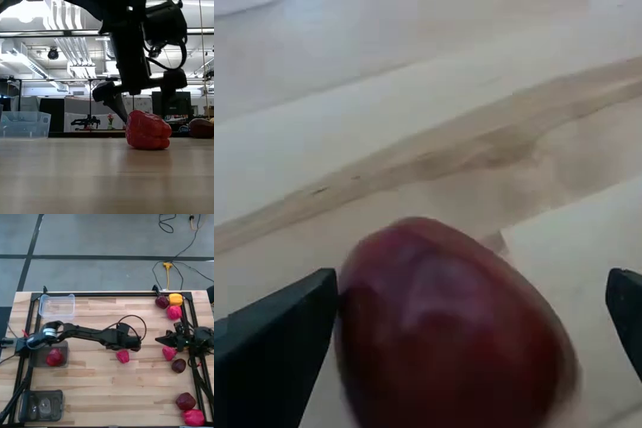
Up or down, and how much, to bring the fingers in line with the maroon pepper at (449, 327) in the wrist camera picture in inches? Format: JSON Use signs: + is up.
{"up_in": -0.3}

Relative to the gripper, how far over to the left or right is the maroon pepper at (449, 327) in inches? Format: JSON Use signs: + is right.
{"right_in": -0.3}

